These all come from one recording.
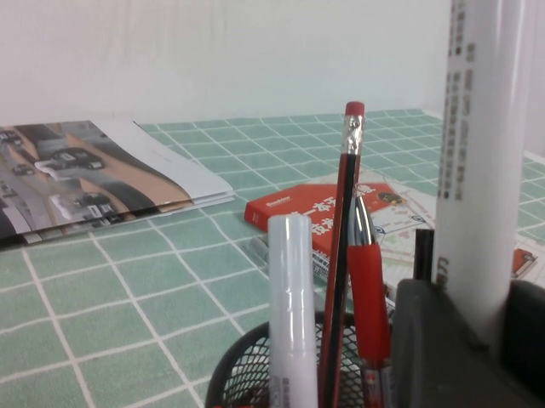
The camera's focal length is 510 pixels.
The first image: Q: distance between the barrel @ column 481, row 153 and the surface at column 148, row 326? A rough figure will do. 225mm
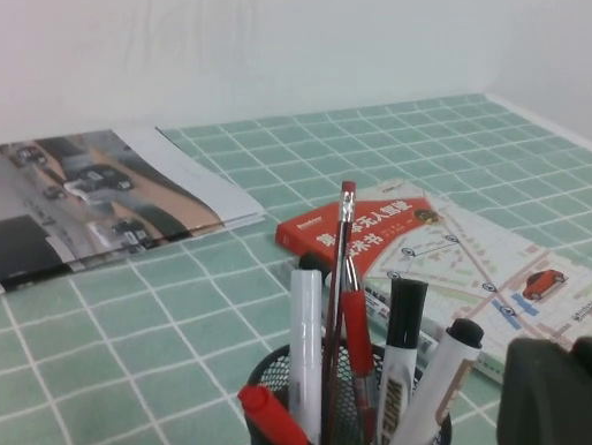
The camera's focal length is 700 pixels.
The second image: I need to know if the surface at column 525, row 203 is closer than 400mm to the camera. no
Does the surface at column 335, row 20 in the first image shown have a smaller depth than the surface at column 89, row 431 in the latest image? no
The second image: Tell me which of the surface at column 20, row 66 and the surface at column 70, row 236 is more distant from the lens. the surface at column 20, row 66
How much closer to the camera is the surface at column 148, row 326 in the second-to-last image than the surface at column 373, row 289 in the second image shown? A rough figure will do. 222mm
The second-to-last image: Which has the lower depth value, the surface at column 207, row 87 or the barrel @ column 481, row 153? the barrel @ column 481, row 153
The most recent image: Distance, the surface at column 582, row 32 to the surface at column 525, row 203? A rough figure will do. 418mm
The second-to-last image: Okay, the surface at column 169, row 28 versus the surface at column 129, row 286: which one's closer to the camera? the surface at column 129, row 286
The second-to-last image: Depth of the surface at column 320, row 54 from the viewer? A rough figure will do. 683mm
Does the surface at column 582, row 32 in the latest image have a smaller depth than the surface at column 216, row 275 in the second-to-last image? no
